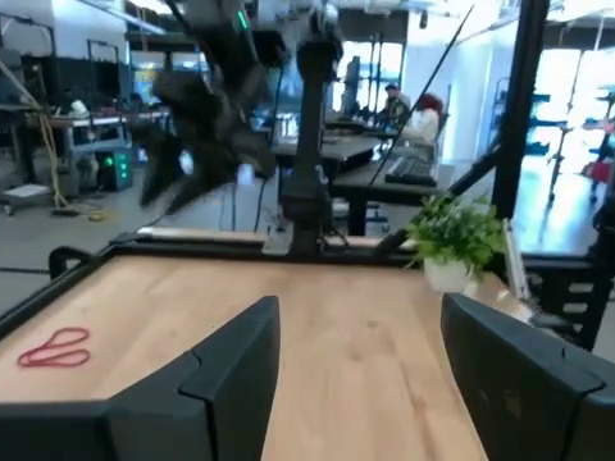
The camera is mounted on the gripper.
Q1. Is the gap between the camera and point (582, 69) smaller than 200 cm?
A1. No

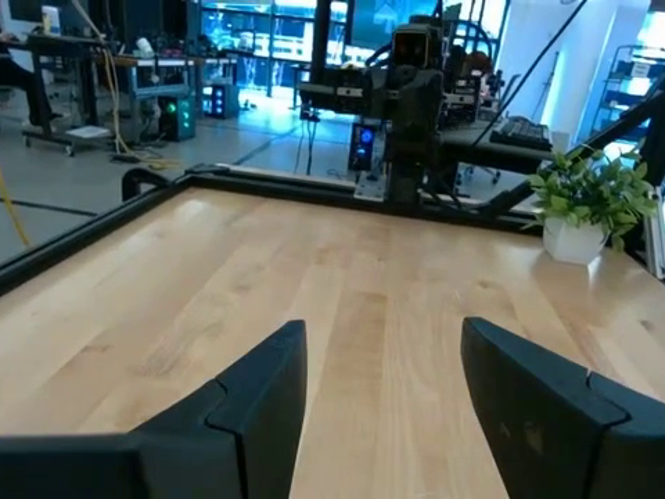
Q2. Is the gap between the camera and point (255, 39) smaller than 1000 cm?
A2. Yes

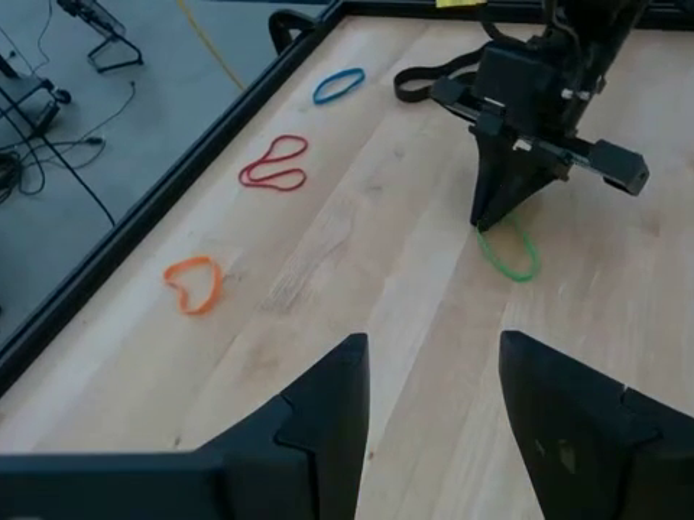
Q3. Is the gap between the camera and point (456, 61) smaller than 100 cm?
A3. Yes

